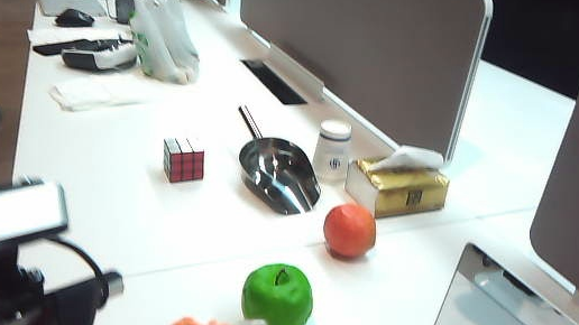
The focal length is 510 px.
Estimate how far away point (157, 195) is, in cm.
81.5
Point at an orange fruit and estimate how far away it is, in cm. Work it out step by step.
Position in the image: (350, 224)
Edge pixels: (349, 203), (349, 257)
Span in the image = 257 - 203 = 54 px
Real span: about 7.2 cm
Depth = focal length * real span / span in the image = 510 * 7.2 / 54 = 68.0 cm
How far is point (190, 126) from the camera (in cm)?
106.4
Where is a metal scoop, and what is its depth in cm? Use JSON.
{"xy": [279, 175], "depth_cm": 85.2}
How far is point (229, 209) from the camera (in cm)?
79.7
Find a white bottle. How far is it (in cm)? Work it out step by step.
Position in the image: (330, 163)
Edge pixels: (327, 181), (338, 120)
Span in the image = sqrt((338 - 327)^2 + (181 - 120)^2) = 62 px
Real span: about 10.8 cm
Depth = focal length * real span / span in the image = 510 * 10.8 / 62 = 88.8 cm
